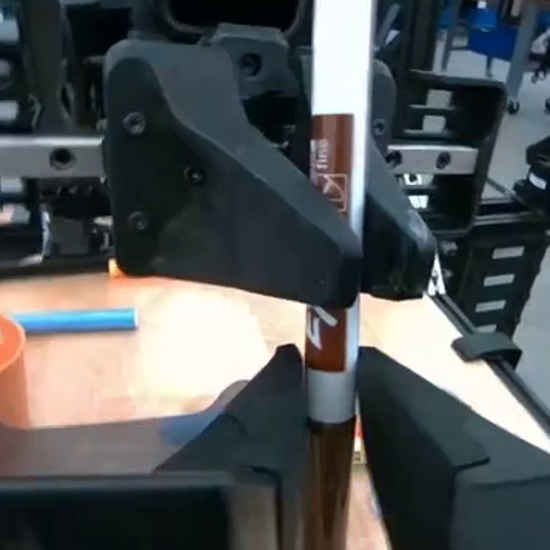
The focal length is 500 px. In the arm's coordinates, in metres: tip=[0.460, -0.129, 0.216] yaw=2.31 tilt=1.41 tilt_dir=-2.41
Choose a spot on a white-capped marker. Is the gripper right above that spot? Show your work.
White-capped marker: pixel (335, 150)
Spot straight below the gripper: (324, 364)
Error right in the picture ~ -0.002 m
Error up in the picture ~ 0.003 m
Picture right, in the arm's axes = (cos(yaw), sin(yaw)) = (cos(2.31), sin(2.31)) = (-0.674, 0.739)
Picture up, in the arm's axes = (-sin(yaw), cos(yaw)) = (-0.739, -0.674)
Move = error right * picture right + error up * picture up = -0.002 * (-0.674, 0.739) + 0.003 * (-0.739, -0.674) = (-0.001, -0.004) m
New position = tip + move = (0.460, -0.129) + (-0.001, -0.004) = (0.459, -0.133) m
Distance to move = sqrt((-0.001)**2 + (-0.004)**2) = 0.004 m
Lined up (within 0.02 m)? 0.004 < 0.02, so yes
